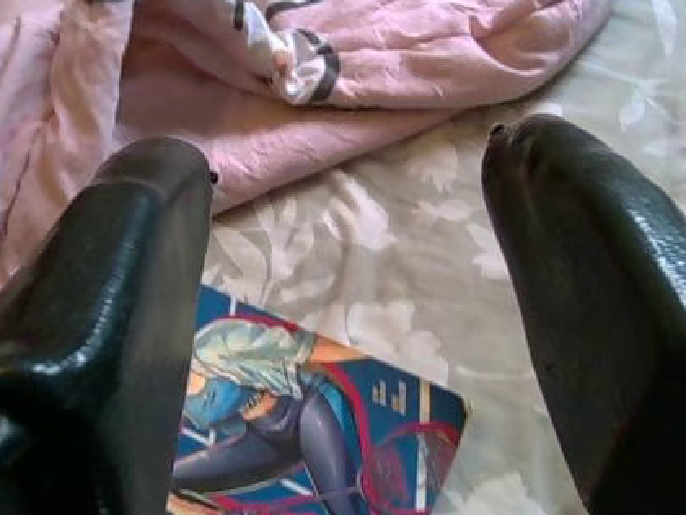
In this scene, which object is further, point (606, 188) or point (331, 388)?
point (331, 388)

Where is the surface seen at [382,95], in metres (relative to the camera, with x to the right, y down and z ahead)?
(0.024, -0.104, 0.418)

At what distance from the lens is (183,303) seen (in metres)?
0.081

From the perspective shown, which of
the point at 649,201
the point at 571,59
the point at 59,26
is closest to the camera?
the point at 649,201

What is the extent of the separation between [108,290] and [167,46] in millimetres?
395

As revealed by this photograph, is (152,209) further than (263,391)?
No

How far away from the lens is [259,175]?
15.96 inches

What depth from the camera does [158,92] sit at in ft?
1.377

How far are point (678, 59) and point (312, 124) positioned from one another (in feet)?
0.901

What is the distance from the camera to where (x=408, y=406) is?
12.92 inches

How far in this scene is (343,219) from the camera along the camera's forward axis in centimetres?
40.7

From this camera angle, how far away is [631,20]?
48.7 cm

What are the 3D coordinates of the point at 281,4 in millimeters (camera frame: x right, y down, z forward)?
(-47, -189, 483)

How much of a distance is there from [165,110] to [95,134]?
78 mm

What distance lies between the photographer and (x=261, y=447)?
330 millimetres

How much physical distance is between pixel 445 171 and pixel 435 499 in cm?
20.5

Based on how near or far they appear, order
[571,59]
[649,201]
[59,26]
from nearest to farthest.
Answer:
[649,201]
[59,26]
[571,59]

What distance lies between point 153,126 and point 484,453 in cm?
27.5

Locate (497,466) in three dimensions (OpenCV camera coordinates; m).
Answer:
(0.078, 0.106, 0.329)

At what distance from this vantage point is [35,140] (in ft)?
1.147

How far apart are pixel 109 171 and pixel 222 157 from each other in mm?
332

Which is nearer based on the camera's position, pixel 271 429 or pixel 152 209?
pixel 152 209

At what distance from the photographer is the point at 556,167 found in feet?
0.246
